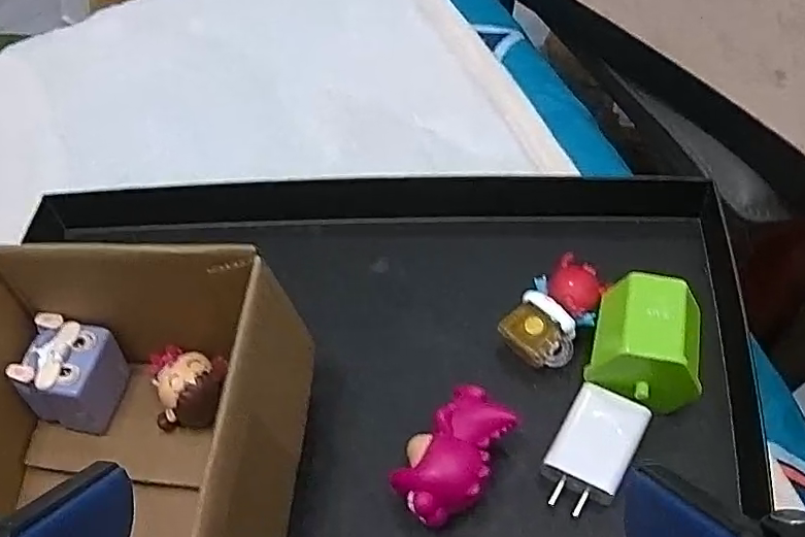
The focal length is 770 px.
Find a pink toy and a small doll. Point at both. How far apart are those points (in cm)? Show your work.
Pink toy: pixel (448, 462), depth: about 32.7 cm
Small doll: pixel (186, 378), depth: about 35.7 cm
Difference across the image: about 12.6 cm
Depth difference = 35.7 - 32.7 = 3.0 cm
Straight-line distance = sqrt(difference across the image^2 + depth difference^2) = sqrt(12.6^2 + 3.0^2) = 13.0 cm
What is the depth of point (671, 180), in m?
0.398
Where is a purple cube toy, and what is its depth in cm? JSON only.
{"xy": [71, 374], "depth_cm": 35.8}
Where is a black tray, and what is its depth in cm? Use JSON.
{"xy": [403, 286], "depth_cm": 41.9}
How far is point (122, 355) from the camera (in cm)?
38.7
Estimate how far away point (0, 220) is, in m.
0.494
